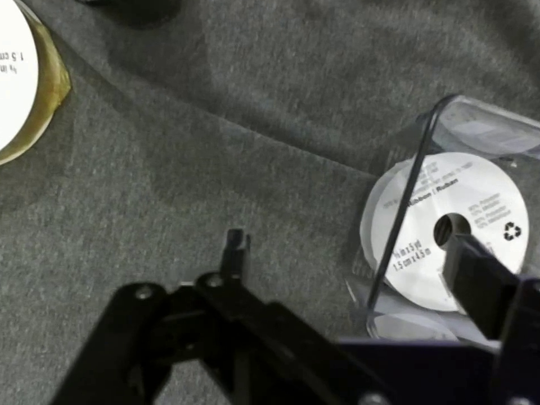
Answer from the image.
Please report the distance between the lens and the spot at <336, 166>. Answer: 23.2 centimeters
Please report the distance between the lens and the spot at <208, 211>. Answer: 23.4 centimeters
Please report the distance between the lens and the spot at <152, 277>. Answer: 23.6 centimeters
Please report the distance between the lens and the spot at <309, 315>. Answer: 23.9 centimeters
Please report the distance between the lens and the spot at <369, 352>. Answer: 9.0 centimeters
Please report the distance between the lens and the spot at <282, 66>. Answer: 22.7 centimeters
